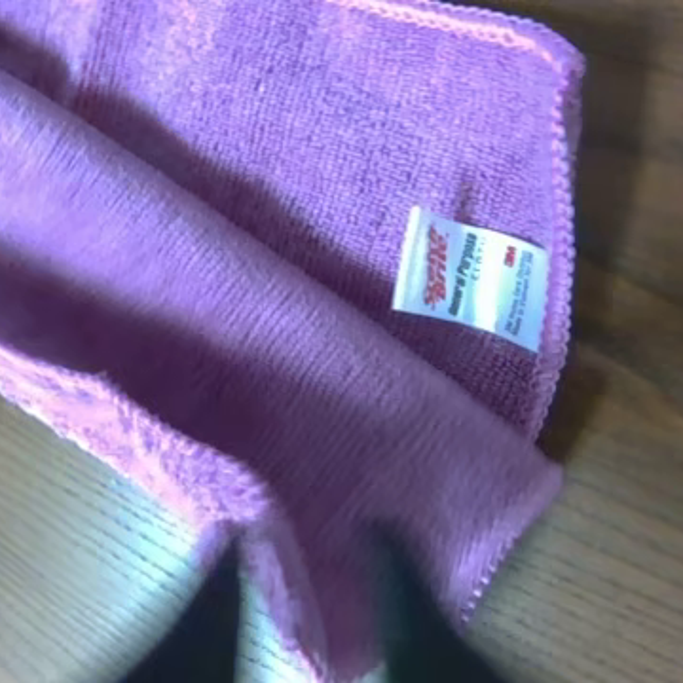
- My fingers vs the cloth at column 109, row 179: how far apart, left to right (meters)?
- Left: 0.046 meters
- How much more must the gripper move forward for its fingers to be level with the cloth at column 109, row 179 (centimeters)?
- 7.5 centimeters
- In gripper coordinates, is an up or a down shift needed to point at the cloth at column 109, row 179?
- Up
